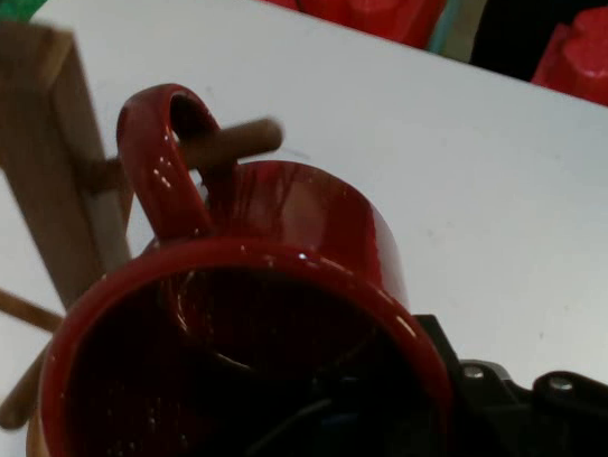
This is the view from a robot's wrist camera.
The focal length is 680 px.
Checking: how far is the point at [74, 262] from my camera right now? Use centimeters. 22.8 centimeters or so.
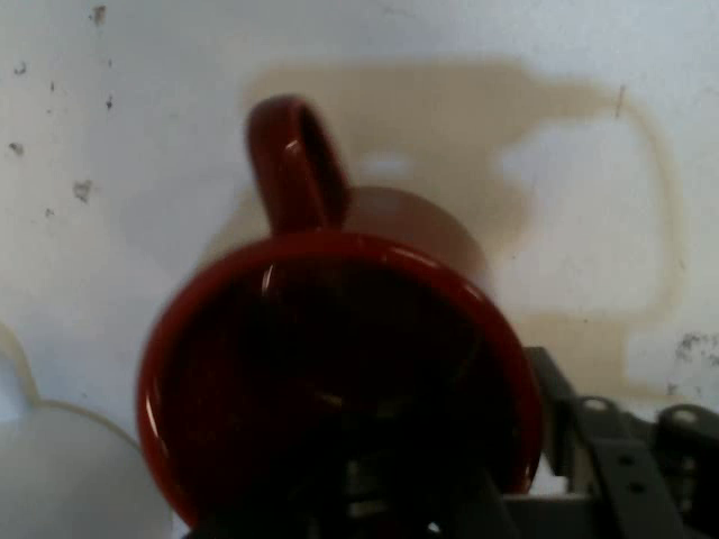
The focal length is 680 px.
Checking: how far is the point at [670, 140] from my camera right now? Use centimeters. 22.2 centimeters or so.
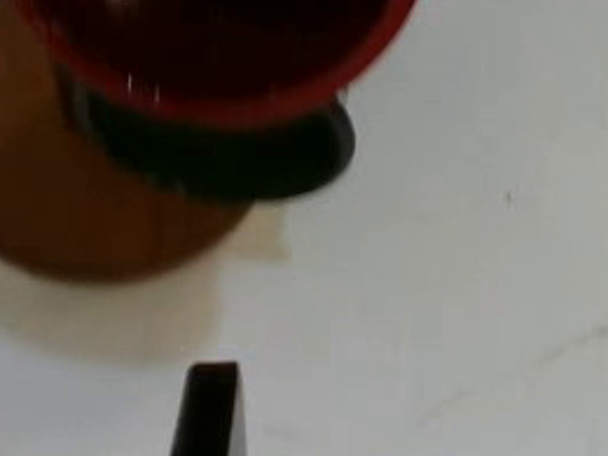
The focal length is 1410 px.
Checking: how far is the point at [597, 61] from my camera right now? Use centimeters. 57.1 centimeters or so.
